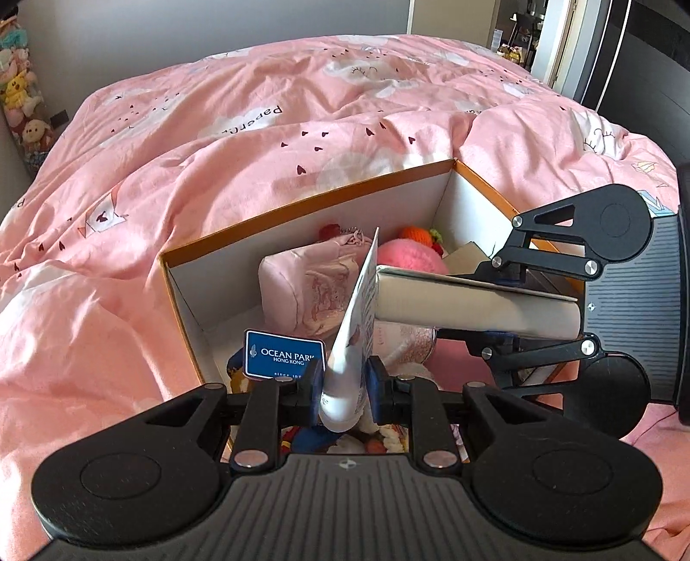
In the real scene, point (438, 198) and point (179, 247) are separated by 278 mm, point to point.
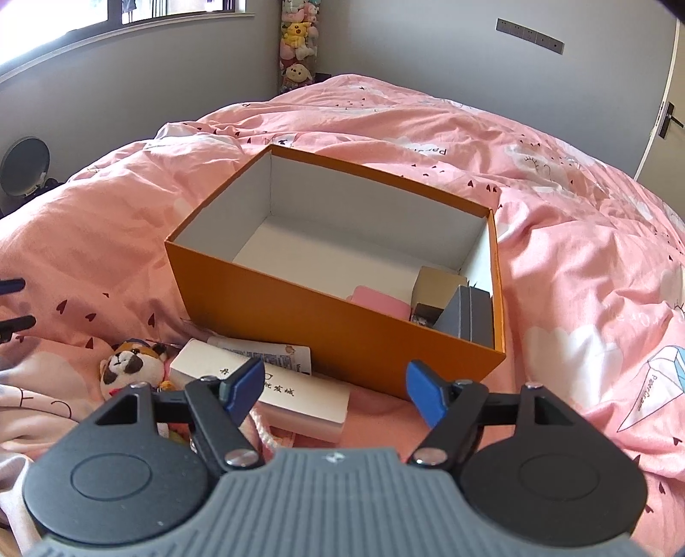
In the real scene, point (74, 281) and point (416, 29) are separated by 2224 mm, point to point.
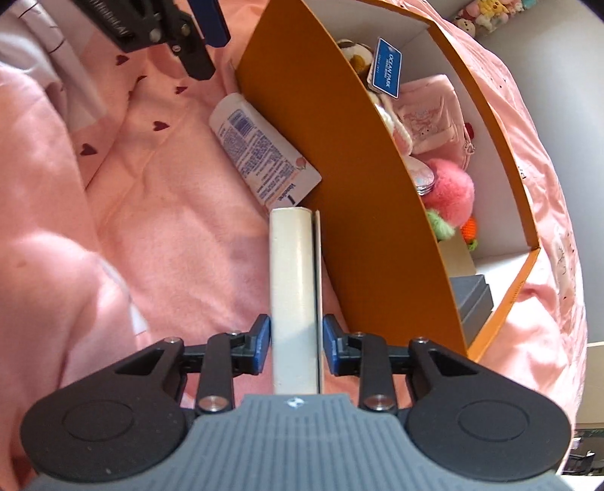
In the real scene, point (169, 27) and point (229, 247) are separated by 152 mm, point to point.
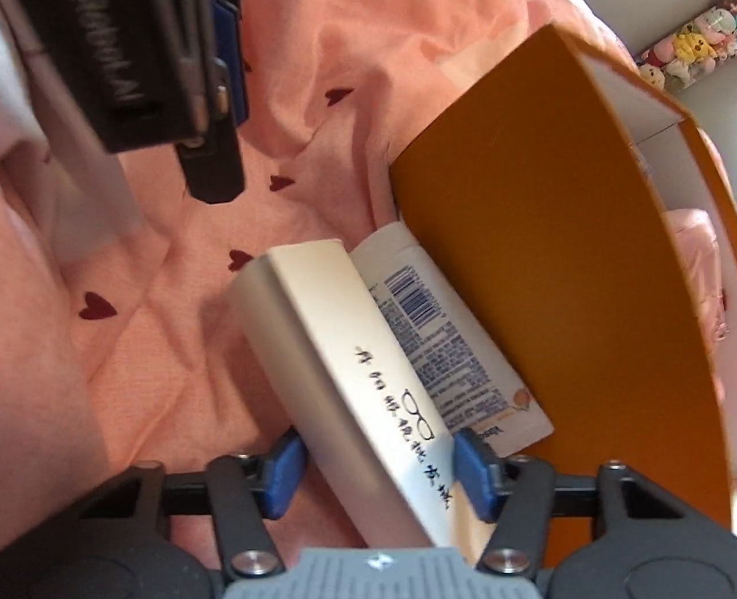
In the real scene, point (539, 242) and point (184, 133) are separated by 134 mm, point to point.
